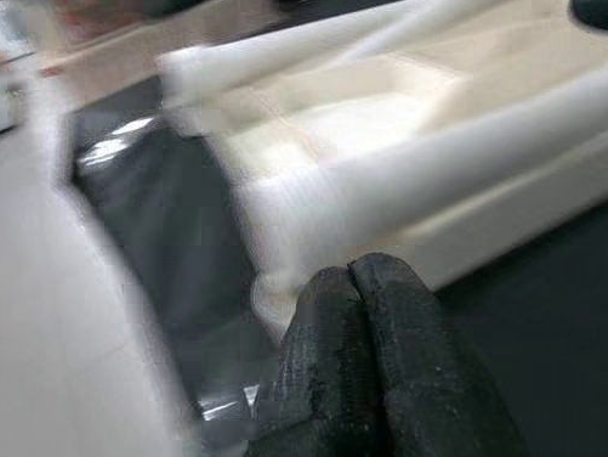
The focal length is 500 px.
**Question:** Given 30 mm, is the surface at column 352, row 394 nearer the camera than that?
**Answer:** nope

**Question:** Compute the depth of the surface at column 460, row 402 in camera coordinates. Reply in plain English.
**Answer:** The depth is 57 mm.

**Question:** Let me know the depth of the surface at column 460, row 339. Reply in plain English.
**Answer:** The camera is 68 mm from the surface at column 460, row 339.

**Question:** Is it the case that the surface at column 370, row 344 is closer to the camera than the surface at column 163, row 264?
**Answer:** yep

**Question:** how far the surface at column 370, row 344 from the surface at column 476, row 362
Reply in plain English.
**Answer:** Around 14 mm, point to point.

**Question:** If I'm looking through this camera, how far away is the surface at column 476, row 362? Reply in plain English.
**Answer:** Depth: 65 mm.

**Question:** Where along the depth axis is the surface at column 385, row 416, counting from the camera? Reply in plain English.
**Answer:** Roughly 61 mm.

